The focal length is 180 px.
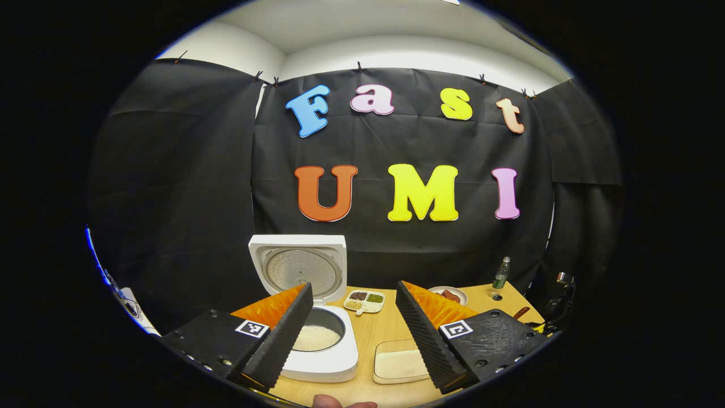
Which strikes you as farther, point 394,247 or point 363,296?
point 394,247

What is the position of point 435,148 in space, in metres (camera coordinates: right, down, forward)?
(0.345, -0.317, 0.767)

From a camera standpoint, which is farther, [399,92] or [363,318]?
[399,92]

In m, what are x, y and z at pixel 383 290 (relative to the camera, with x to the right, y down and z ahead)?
(0.095, 0.423, 0.724)

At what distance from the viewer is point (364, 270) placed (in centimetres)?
82.5

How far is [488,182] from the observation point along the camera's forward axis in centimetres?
71.4

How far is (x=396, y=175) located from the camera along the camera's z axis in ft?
2.647

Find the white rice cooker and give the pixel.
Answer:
[323, 362]

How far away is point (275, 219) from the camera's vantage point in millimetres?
858

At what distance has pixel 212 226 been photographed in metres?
0.610

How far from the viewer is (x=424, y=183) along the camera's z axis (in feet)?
2.599

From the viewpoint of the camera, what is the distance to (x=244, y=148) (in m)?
0.750

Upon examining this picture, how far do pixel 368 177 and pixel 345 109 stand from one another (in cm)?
42.3

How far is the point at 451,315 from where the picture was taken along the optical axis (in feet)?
0.261

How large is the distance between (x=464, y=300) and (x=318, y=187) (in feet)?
2.847

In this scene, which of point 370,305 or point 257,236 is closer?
point 257,236

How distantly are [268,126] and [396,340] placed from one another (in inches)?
48.69

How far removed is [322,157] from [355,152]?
0.545 feet
